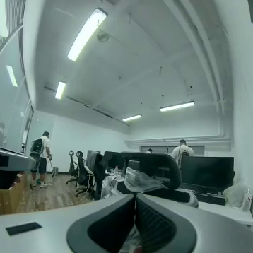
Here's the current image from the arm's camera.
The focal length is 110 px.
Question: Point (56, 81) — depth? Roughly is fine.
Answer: Relative to the camera, point (56, 81) sits at a depth of 378 cm.

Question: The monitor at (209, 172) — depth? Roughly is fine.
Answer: Relative to the camera, the monitor at (209, 172) sits at a depth of 94 cm.

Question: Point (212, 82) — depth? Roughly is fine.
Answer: Relative to the camera, point (212, 82) sits at a depth of 190 cm.

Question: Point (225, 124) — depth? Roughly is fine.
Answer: Relative to the camera, point (225, 124) sits at a depth of 293 cm.

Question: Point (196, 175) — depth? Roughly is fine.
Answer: Relative to the camera, point (196, 175) sits at a depth of 104 cm.

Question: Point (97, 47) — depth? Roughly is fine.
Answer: Relative to the camera, point (97, 47) sits at a depth of 237 cm.

